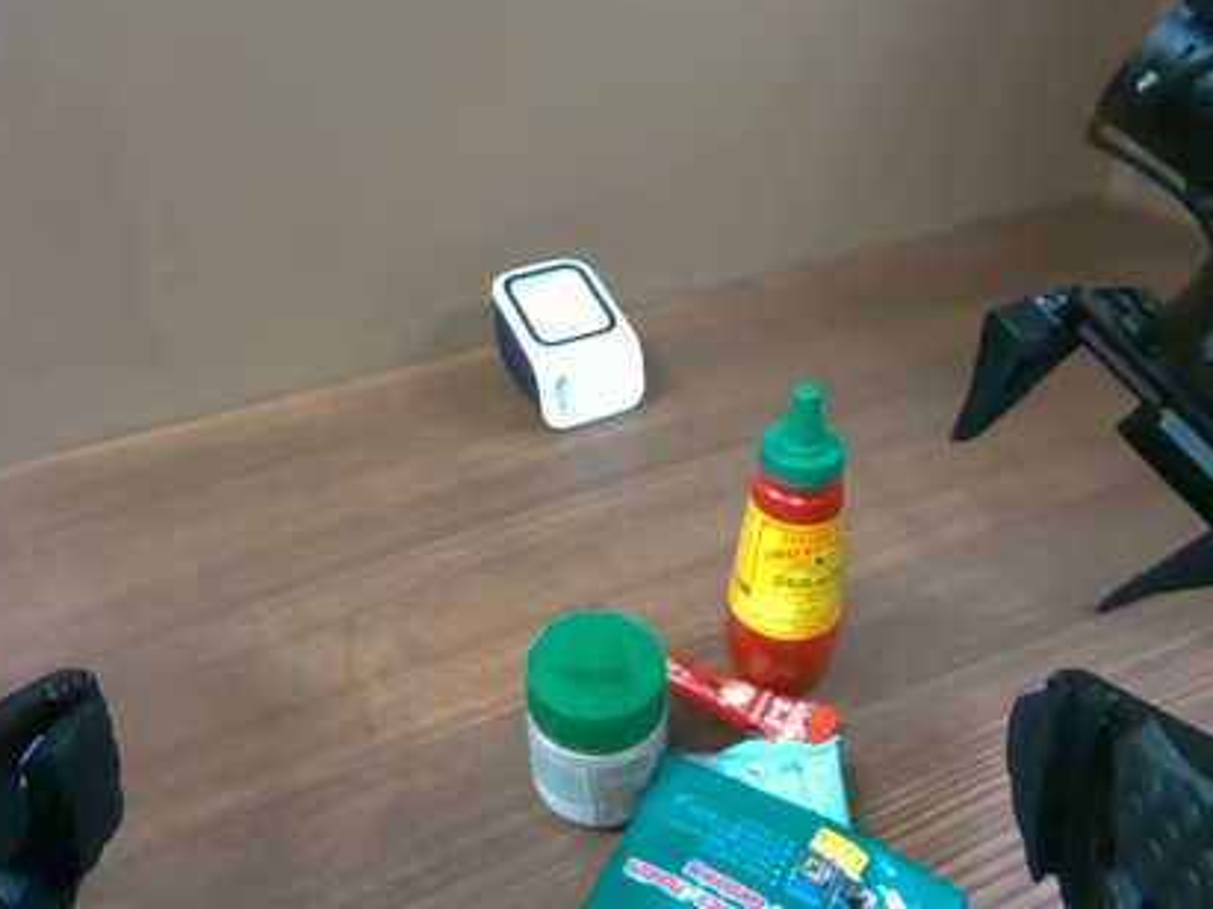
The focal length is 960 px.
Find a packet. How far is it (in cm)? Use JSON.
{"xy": [724, 848], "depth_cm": 39.4}
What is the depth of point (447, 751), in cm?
49.5
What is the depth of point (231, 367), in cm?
76.3
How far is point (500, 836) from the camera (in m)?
0.454
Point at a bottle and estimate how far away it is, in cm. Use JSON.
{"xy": [789, 565], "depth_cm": 47.2}
